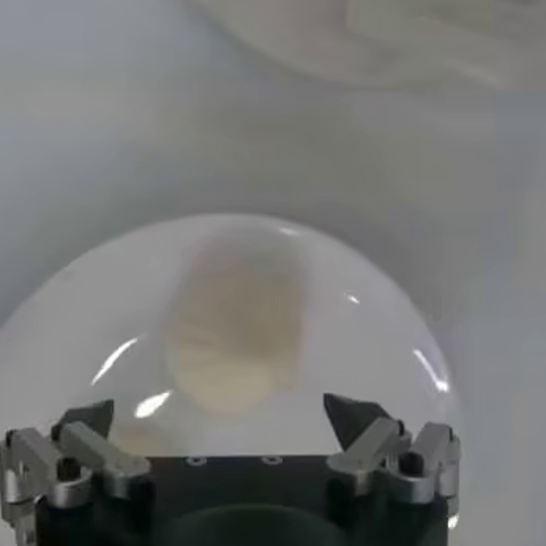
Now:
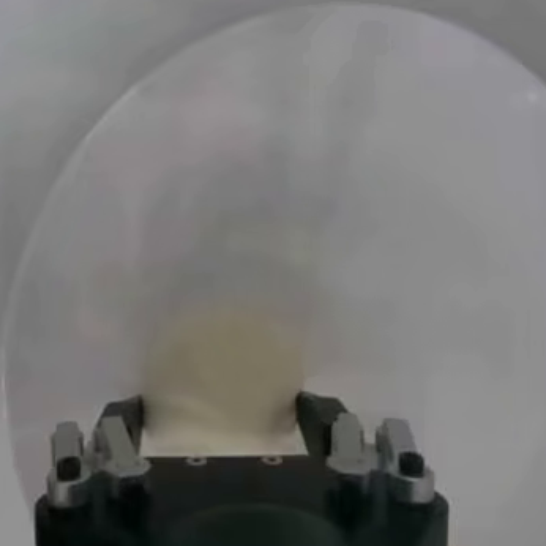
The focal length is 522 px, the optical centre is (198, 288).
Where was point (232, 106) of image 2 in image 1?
[136, 281]
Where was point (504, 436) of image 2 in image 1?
hidden
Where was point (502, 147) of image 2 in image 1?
[350, 317]
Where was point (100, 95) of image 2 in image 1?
[37, 263]
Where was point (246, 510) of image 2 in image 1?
on the gripper
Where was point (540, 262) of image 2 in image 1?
[382, 404]
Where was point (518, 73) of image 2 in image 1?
[358, 267]
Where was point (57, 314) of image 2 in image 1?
out of view
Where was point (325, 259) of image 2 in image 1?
[207, 394]
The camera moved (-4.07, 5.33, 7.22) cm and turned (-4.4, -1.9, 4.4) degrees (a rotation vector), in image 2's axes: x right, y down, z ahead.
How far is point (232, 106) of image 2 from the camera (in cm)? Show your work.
In image 1: (136, 281)
Lens distortion: small
Without the rotation = (136, 281) rotated by (4.4, 1.9, -4.4) degrees = (151, 245)
Shift in y = 245 - 106 = 139 px
Pixels from centre = 245 - 288 = -43 px
Depth = (focal length * move down - pixels from centre * move ahead) / shift = (522 * 5.33 - (-43) * 7.22) / 139 = (2782.26 - (-310.46)) / 139 = 3092.72 / 139 = 22.2 cm
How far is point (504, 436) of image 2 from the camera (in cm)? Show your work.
In image 1: hidden, so can't triangulate
Depth by eye ~ 27.8 cm
